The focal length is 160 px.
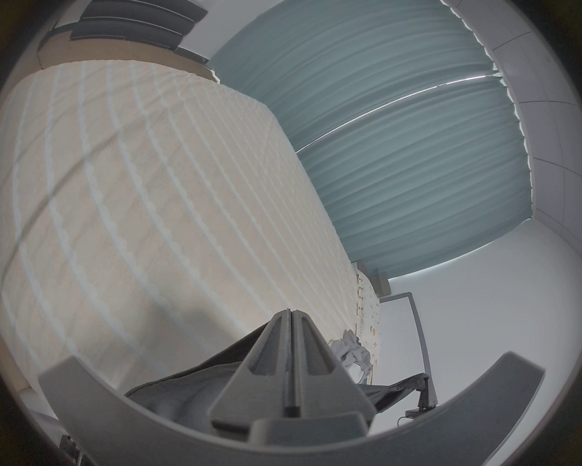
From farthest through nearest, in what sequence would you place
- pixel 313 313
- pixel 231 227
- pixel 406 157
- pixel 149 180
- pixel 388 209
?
pixel 388 209 > pixel 406 157 > pixel 313 313 > pixel 231 227 > pixel 149 180

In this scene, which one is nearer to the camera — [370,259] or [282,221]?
[282,221]

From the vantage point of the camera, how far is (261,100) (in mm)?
1259

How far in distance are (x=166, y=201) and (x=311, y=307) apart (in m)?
0.55

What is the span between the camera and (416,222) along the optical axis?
50.86 inches

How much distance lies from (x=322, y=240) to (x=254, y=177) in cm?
53.7

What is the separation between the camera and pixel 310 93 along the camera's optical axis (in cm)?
111.0

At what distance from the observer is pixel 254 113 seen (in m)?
0.73

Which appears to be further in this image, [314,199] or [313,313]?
[314,199]

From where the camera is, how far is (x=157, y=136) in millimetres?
246

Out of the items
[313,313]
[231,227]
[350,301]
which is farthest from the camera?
[350,301]

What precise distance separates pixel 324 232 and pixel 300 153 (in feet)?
2.84

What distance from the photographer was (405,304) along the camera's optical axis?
46.90 inches

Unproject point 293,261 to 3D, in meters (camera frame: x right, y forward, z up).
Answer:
(0.012, 0.556, -0.101)

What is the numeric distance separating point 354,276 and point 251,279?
3.680 feet

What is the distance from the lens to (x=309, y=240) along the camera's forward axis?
73.3 centimetres

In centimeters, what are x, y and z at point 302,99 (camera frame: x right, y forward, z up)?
(10.4, 116.1, 120.0)

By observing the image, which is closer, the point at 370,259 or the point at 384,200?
the point at 384,200

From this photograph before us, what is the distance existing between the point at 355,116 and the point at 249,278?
1.47 m

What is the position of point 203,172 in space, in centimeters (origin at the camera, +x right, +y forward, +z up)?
(-21.2, 34.0, 14.6)

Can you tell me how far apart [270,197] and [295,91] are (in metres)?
1.30

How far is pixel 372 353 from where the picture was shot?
2.881 feet

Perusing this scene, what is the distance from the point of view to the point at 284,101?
1209 mm
